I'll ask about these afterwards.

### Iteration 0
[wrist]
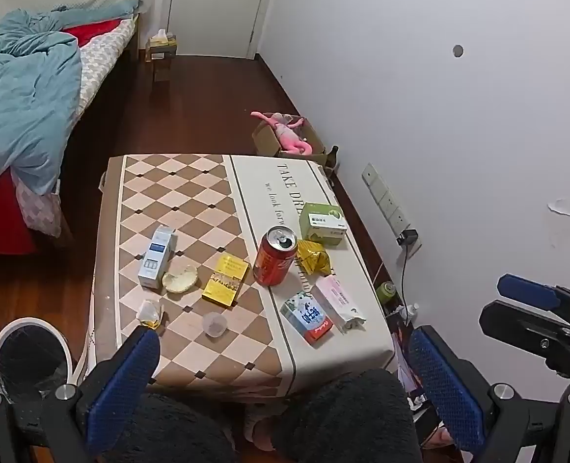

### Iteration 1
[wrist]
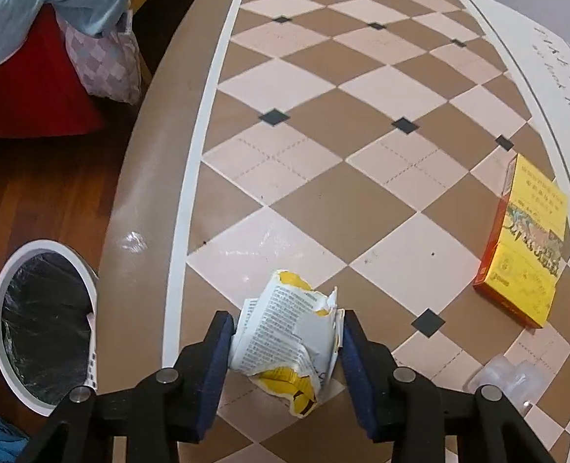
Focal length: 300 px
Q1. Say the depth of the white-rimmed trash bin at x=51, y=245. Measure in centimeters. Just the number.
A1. 32.0

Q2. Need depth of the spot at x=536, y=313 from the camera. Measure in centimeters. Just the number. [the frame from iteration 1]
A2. 12.0

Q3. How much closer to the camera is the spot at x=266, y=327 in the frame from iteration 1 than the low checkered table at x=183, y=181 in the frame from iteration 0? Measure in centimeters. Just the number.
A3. 58.8

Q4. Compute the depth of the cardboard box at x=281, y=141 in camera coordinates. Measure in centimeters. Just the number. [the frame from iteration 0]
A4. 139.5

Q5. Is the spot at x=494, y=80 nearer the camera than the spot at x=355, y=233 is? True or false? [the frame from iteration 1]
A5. False

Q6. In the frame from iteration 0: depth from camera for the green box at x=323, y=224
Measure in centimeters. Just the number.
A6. 63.6

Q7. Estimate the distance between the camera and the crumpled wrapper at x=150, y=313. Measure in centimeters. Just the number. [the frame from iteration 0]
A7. 44.9

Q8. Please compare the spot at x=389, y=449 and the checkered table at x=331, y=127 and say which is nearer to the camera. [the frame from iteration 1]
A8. spot at x=389, y=449

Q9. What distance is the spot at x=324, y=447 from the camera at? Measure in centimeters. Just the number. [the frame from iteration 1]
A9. 11.6

